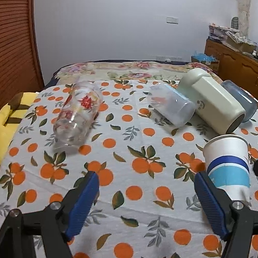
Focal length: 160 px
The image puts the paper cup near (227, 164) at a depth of 6 inches.
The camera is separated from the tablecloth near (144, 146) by 10 inches.
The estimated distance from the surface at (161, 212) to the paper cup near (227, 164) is 4 inches.
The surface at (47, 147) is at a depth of 9 inches.
